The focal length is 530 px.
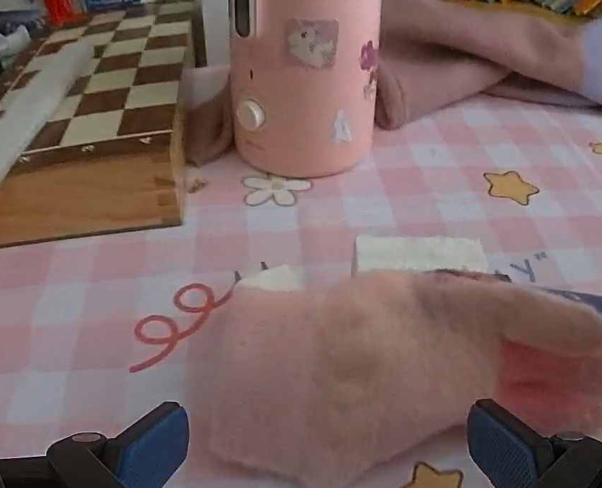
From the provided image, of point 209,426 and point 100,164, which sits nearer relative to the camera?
point 209,426

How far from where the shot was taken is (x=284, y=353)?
0.16 m

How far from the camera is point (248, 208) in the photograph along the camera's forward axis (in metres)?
0.28

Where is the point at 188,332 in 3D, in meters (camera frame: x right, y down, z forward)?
(-0.048, 0.037, 0.219)

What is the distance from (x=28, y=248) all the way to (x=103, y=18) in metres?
0.25

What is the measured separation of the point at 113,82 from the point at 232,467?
0.770 ft

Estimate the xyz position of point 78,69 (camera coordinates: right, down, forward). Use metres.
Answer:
(-0.146, -0.116, 0.315)

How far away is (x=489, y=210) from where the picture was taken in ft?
0.92

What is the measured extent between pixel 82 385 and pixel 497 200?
9.21 inches

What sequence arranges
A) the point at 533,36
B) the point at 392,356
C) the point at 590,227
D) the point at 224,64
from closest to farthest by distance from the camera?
the point at 392,356, the point at 590,227, the point at 533,36, the point at 224,64

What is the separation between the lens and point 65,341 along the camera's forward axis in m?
0.21

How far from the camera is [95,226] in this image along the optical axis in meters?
0.26

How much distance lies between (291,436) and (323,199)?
0.15 m

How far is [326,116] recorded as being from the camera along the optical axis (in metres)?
0.28

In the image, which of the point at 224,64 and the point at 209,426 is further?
the point at 224,64

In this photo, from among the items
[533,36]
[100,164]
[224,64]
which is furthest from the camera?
[224,64]

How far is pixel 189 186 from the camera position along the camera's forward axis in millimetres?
296

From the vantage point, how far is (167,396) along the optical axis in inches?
7.68

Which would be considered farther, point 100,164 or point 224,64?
point 224,64

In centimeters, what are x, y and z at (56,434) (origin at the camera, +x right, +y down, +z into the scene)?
(-9.5, 7.1, 18.0)

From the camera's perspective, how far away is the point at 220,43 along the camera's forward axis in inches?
15.99

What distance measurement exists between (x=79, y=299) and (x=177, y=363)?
63 millimetres

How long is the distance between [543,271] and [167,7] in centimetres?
37.0
